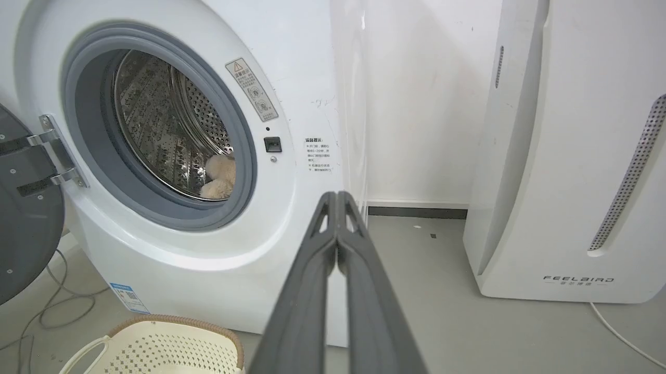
Operator: how far past the spot at (558,55) is the spot at (505,128), depth-wise
Robot: ~123 mm
Operator: So how far away from us is the spot at (554,226) in this picture?
Robot: ~477 mm
Operator: Estimate how far the spot at (105,94) lies from the spot at (558,55) in the physical scene.
Robot: ~744 mm
Operator: How far does the camera sit from the spot at (105,94)?
Robot: ~449 mm
Operator: Does the gap between the lens and the spot at (137,159) exceed 900 mm?
Robot: No
Operator: I'm checking: the spot at (395,188) further than 2100 mm from the camera?
Robot: No
Operator: Camera distance of the spot at (237,244)?
Robot: ~470 mm
Operator: Distance between the spot at (554,226) and the spot at (237,244) please
Robot: ~602 mm
